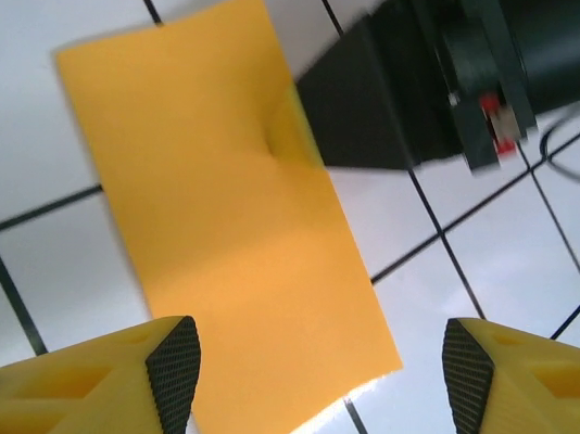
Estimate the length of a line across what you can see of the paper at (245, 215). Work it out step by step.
Real span ≈ 10.5 cm
Opposite edges: (130, 260), (332, 182)
Span in the image = √((332 − 130)² + (260 − 182)²) = 217 px
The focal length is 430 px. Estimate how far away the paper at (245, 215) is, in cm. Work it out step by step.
Depth = focal length × real span ÷ span in the image = 430 × 10.5 ÷ 217 = 20.8 cm
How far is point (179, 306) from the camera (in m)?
0.185
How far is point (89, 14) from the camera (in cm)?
19.5
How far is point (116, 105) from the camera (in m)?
0.191
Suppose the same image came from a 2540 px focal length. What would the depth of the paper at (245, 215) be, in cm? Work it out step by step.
Depth = focal length × real span ÷ span in the image = 2540 × 10.5 ÷ 217 = 122.9 cm
